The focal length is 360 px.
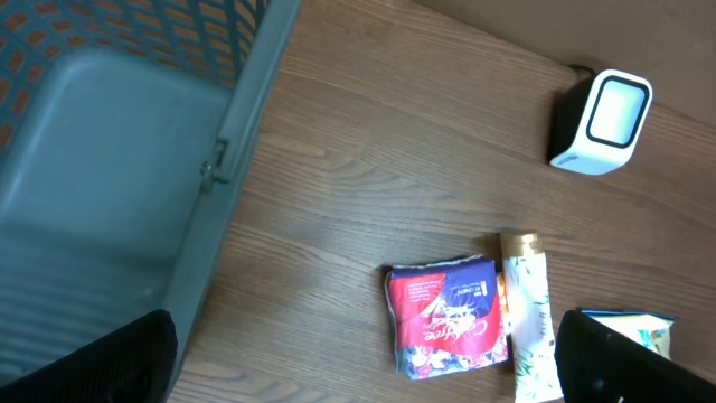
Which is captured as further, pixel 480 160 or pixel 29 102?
pixel 480 160

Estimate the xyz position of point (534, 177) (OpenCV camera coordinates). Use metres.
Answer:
(0.251, -0.036, 0.521)

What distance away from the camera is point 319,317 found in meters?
0.44

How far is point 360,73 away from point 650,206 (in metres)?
0.48

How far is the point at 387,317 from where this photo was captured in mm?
457

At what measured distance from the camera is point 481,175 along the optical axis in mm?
506

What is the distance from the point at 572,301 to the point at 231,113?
0.52m

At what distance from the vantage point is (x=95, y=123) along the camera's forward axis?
398mm

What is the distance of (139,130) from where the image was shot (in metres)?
0.41

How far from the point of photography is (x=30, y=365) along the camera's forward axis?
356 mm

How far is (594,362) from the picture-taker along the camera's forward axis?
77mm

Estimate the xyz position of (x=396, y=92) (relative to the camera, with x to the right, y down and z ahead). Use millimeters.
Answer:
(50, -151, 499)

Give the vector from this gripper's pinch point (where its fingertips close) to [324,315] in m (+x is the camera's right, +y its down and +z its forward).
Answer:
(-0.042, 0.104, 0.349)

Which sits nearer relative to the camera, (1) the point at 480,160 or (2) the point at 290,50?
(2) the point at 290,50

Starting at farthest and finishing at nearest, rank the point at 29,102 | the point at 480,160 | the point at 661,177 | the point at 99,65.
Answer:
1. the point at 661,177
2. the point at 480,160
3. the point at 99,65
4. the point at 29,102

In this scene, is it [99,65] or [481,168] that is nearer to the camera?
[99,65]

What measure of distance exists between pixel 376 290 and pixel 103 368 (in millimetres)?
405

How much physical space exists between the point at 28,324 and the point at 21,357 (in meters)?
0.03

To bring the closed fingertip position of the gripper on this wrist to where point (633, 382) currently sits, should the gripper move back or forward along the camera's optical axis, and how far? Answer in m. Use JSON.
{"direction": "back", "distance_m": 0.029}

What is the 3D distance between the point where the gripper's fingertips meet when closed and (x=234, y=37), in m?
0.31

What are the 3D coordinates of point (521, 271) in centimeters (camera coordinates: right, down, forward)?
(19.4, 8.2, 43.4)

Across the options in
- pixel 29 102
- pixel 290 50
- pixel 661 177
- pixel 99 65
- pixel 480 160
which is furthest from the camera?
pixel 661 177

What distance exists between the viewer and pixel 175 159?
41.0 centimetres

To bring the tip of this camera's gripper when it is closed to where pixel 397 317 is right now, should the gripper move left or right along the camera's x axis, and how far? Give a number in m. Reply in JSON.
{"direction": "right", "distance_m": 0.044}

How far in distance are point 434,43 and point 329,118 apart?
0.634 feet

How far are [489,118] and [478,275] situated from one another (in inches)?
9.13

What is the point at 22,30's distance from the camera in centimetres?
32.6
